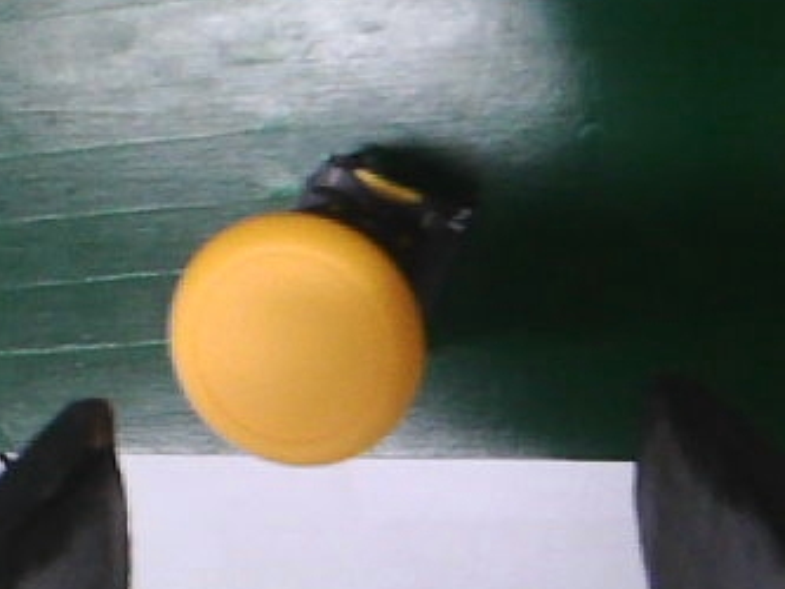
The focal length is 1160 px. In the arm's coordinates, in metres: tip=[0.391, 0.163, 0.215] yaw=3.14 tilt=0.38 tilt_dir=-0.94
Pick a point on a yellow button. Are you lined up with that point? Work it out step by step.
Yellow button: at (295, 338)
Going straight down, the gripper lands at: (531, 286)
Error right in the image ≈ -0.030 m
Error up in the image ≈ 0.002 m
Image right, in the arm's axes = (cos(yaw), sin(yaw)) = (cos(3.14), sin(3.14)) = (-1.000, 0.002)
Image up, in the arm's axes = (-sin(yaw), cos(yaw)) = (-0.002, -1.000)
Move = error right × image right + error up × image up = -0.030 × (-1.000, 0.002) + 0.002 × (-0.002, -1.000) = (0.030, -0.002) m
Goal = tip + move = (0.391, 0.163) + (0.030, -0.002) = (0.421, 0.161) m
Distance to move = √(0.030² + (-0.002)²) = 0.030 m
Lined up (within 0.02 m)? 0.030 ≥ 0.02, so no
